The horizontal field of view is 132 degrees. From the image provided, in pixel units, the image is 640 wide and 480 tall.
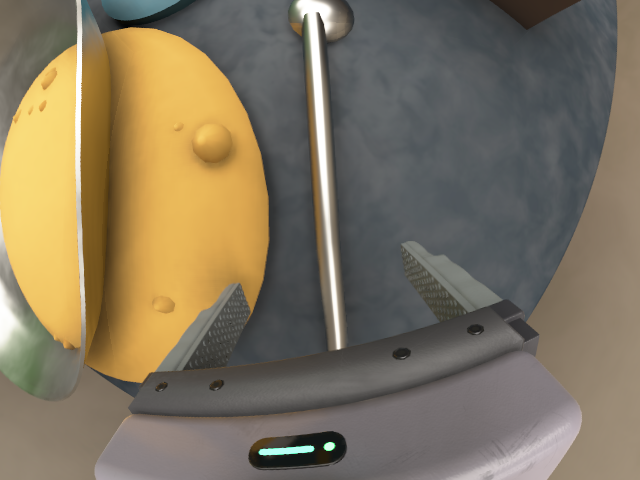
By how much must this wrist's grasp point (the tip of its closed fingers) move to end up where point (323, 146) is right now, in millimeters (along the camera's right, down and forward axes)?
(1, -95, 10)

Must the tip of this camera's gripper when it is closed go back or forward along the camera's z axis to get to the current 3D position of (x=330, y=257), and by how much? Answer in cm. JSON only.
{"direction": "forward", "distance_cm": 2.8}

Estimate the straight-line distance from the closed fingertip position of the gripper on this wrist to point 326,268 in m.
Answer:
0.031

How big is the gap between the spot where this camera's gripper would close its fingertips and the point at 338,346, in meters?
0.084

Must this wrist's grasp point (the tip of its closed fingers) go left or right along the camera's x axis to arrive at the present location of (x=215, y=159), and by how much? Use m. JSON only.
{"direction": "left", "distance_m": 0.068}

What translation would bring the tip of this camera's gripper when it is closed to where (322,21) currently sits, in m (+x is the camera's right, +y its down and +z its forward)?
(0.000, -0.202, -0.010)

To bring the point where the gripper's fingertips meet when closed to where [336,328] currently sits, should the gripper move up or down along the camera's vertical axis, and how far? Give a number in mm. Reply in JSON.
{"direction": "down", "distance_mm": 48}

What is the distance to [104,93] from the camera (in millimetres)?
128

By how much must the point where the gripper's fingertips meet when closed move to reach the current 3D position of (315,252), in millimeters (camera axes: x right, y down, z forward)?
(-6, -16, 54)

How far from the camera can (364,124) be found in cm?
21.1

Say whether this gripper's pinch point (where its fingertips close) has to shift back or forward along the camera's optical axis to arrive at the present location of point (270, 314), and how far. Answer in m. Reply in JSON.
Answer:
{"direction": "forward", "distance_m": 0.069}

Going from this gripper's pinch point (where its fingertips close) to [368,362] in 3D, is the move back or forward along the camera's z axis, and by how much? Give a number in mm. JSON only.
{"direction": "back", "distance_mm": 121}

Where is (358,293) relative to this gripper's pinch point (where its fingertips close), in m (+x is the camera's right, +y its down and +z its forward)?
(0.033, 0.022, 0.064)

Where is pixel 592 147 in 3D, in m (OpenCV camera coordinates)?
(0.331, -0.112, 0.206)

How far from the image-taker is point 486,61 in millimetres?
192

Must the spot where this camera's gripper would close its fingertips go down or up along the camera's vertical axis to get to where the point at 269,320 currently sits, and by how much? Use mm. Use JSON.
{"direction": "down", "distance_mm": 50}

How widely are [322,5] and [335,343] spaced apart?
287mm

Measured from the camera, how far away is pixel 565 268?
80.3cm
